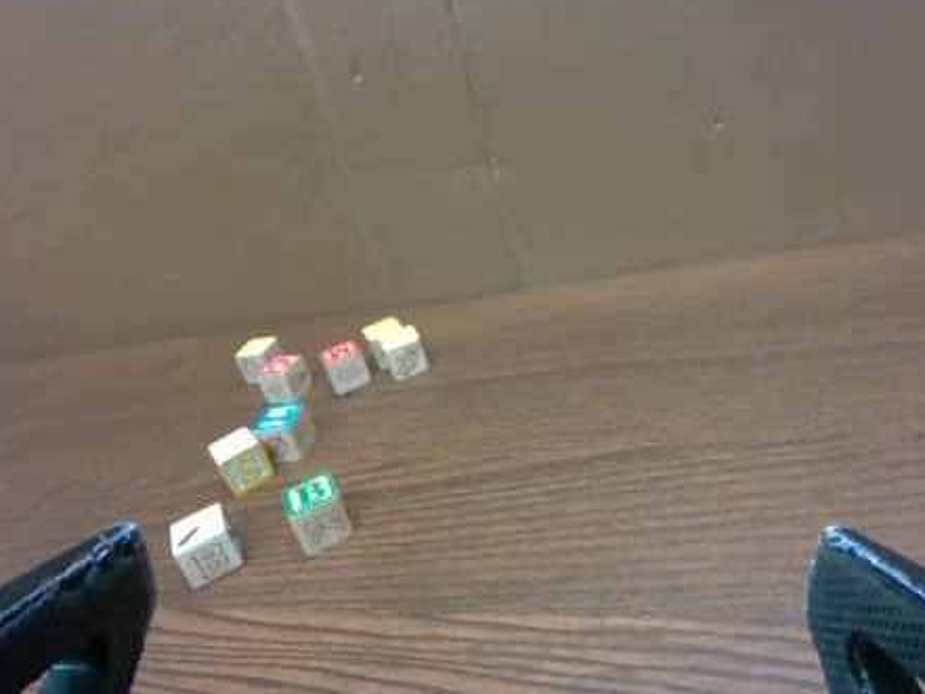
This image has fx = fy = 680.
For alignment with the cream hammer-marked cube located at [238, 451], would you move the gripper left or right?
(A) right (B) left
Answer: B
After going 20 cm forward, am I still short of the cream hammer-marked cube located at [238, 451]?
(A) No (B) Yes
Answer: B
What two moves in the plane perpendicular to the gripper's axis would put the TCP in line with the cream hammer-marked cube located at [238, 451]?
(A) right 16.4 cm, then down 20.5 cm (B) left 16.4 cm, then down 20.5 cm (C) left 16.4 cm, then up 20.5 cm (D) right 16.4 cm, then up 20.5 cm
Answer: B
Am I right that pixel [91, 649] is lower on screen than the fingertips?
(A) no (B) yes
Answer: B
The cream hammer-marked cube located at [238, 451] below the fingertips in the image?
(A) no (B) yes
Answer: A
